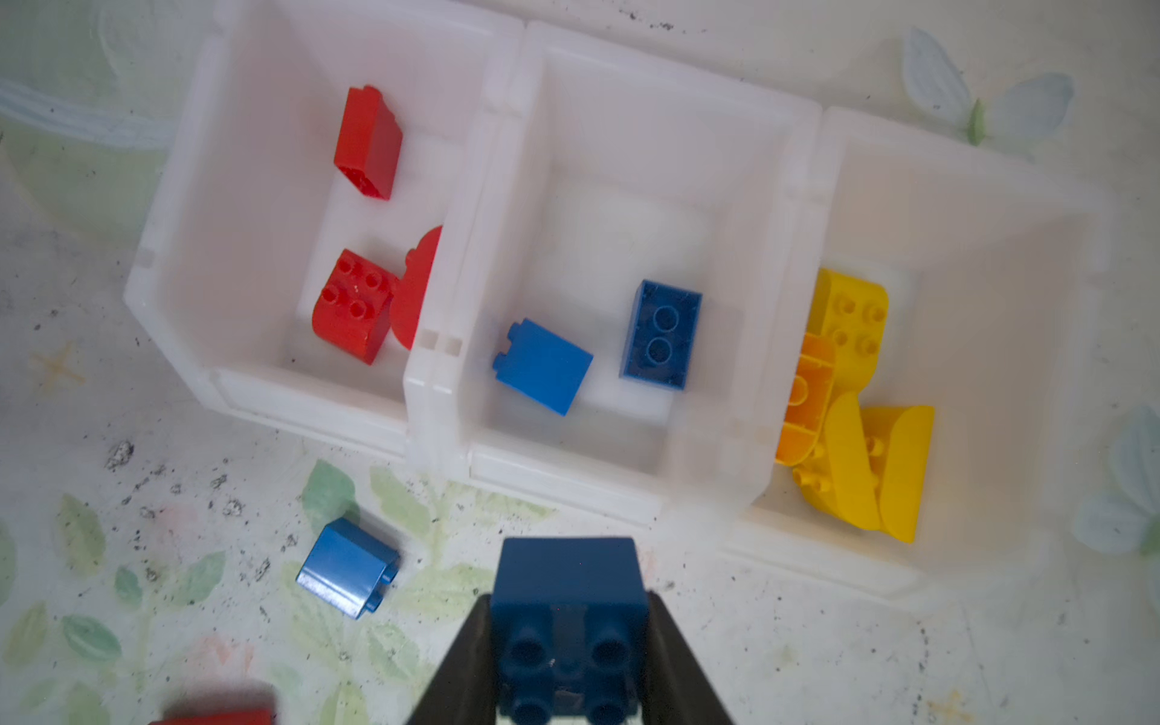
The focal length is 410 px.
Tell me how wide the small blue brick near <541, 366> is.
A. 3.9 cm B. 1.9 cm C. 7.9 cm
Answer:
A.
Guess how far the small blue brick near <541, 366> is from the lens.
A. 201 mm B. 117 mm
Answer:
A.
